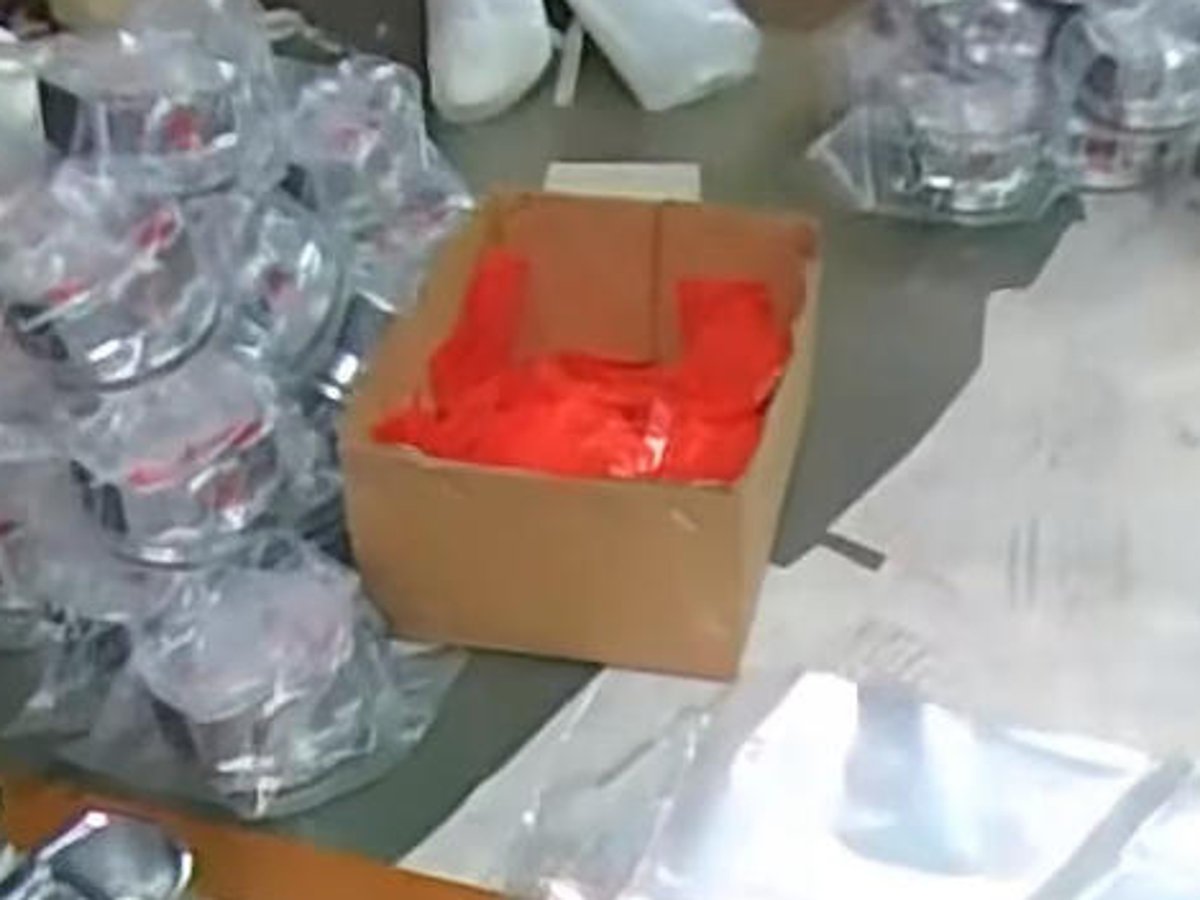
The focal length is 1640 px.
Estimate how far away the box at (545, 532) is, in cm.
66.8
